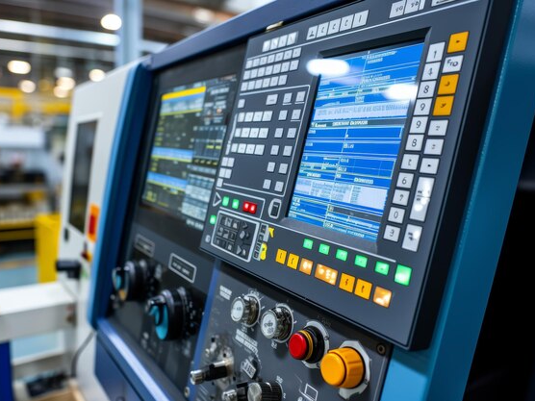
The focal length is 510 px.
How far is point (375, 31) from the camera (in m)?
0.497
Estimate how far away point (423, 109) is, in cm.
44.2
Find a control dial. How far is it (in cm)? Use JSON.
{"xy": [174, 313], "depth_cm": 71.8}
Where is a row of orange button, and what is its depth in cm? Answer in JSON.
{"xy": [333, 278], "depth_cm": 47.9}
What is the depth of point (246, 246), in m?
0.578
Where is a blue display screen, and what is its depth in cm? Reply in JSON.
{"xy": [355, 137], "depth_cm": 51.0}
